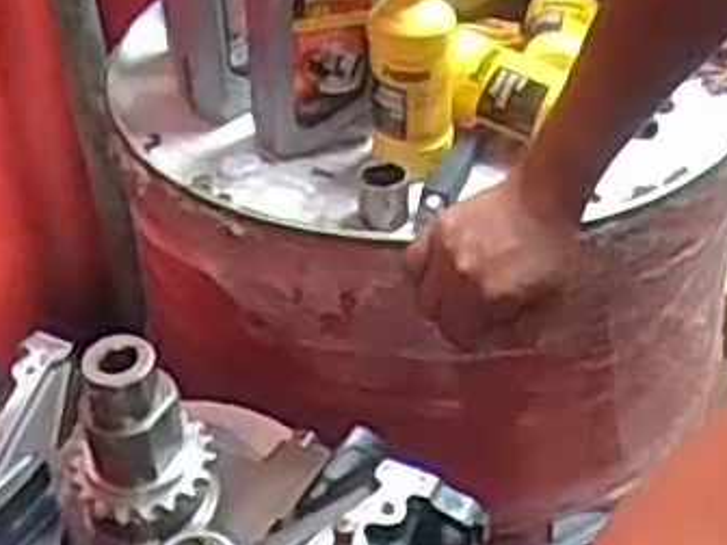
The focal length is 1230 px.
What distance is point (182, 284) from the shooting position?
1022mm

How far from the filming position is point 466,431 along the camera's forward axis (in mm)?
996

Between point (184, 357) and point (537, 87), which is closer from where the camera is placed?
point (537, 87)

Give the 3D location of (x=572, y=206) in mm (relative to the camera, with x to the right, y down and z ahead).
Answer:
(144, -46, 862)

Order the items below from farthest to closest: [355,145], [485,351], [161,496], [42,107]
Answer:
[42,107], [355,145], [485,351], [161,496]

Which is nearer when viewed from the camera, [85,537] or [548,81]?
[85,537]

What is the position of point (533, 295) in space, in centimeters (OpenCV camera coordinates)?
(11.2, 1.5, 82.9)

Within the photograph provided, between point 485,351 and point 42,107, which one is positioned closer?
point 485,351

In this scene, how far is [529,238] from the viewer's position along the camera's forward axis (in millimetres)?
832

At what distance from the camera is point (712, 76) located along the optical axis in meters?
1.023

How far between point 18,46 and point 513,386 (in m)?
0.595

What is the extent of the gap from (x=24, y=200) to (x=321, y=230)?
485mm

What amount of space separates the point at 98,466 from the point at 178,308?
59.0cm

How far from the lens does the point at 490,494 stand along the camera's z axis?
1.047 m

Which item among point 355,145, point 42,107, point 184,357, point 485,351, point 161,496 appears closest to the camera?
point 161,496

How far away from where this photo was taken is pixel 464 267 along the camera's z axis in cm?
83.5

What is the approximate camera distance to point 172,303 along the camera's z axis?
1.061 metres

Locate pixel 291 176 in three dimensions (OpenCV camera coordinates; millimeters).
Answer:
(-57, -75, 964)

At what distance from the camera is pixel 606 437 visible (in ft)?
3.389

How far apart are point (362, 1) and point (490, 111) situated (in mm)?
132

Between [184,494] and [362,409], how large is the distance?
0.552 metres

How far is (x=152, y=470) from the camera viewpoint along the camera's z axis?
0.466 metres

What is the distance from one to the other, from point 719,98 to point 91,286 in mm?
695
